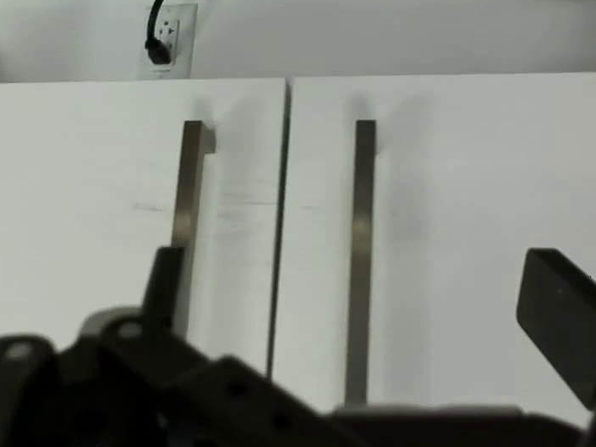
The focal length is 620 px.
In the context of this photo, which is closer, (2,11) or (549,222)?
(549,222)

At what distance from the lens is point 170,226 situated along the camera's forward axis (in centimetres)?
40.3

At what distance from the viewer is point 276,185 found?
1.311 ft

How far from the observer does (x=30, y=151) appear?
435 millimetres

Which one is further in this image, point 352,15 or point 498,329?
point 352,15

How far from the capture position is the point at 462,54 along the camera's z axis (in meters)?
0.773

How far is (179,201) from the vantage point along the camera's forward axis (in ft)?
1.247

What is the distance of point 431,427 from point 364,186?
280 mm

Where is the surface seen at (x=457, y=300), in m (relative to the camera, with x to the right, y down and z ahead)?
(0.090, 0.044, 0.367)

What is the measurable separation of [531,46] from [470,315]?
1.683ft

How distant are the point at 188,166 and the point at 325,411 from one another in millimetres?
167

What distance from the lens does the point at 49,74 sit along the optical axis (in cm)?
84.0

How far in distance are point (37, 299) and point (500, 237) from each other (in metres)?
0.295

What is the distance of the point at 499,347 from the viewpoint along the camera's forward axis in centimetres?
35.9

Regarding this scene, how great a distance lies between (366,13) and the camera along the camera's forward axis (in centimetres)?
79.8

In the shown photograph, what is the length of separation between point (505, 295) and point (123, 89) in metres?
0.287

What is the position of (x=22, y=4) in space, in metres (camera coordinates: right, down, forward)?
(-0.406, -0.323, 0.868)

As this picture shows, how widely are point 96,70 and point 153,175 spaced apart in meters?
0.492

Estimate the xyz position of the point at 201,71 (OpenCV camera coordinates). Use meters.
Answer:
(-0.129, -0.203, 0.810)

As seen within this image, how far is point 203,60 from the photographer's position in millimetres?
812

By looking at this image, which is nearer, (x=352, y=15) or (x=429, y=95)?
(x=429, y=95)
